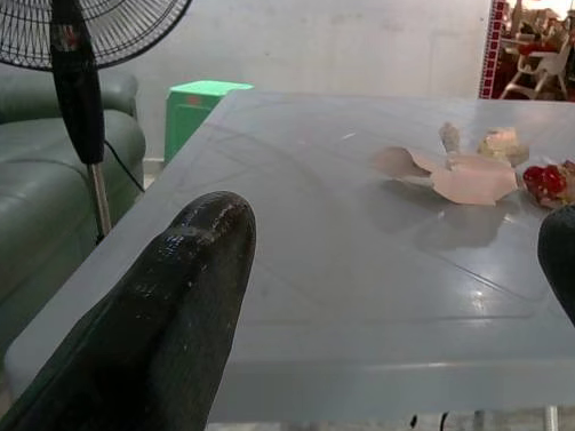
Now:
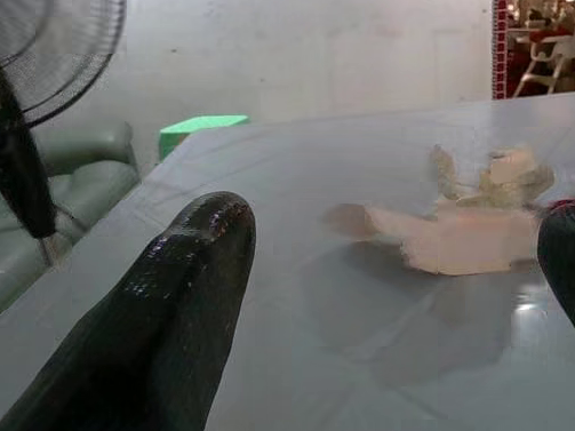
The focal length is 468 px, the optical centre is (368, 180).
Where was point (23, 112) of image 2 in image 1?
[96, 57]
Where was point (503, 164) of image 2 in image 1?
[495, 138]
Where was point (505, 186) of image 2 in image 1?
[496, 153]
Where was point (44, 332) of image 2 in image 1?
[183, 204]
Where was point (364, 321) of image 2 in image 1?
[401, 220]
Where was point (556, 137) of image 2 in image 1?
[534, 132]
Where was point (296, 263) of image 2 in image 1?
[347, 186]
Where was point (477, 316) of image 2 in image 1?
[474, 224]
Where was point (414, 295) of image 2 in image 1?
[432, 211]
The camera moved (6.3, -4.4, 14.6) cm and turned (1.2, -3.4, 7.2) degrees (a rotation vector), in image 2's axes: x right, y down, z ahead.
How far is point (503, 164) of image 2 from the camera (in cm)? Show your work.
In image 1: (495, 138)
Lens distortion: small
Corrected for the turn = (495, 138) rotated by (-1.2, 3.4, -7.2) degrees = (519, 130)
Parallax in y = 130 - 164 = -34 px
Pixels from centre = 130 - 180 = -50 px
Depth = (focal length · move down - pixels from centre · move ahead) / parallax = (468 · (-4.4) - (-50) · 14.6) / (-34) = (-2059.2 - (-730)) / (-34) = -1329.2 / (-34) = 39.1 cm
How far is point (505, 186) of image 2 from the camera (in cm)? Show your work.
In image 1: (496, 153)
Lens distortion: small
Corrected for the turn = (496, 153) rotated by (-1.2, 3.4, -7.2) degrees = (522, 145)
Parallax in y = 145 - 186 = -41 px
Pixels from centre = 145 - 180 = -35 px
Depth = (focal length · move down - pixels from centre · move ahead) / parallax = (468 · (-4.4) - (-35) · 14.6) / (-41) = (-2059.2 - (-511)) / (-41) = -1548.2 / (-41) = 37.8 cm
